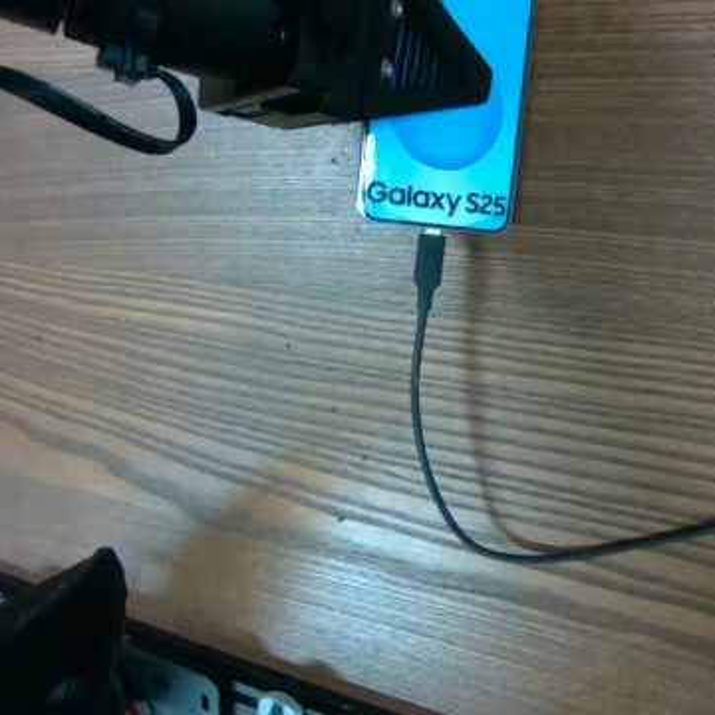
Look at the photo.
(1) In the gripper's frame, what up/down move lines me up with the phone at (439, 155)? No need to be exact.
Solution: up 0.03 m
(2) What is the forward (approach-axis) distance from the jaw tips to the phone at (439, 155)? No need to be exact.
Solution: 0.22 m
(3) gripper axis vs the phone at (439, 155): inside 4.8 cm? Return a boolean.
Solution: true
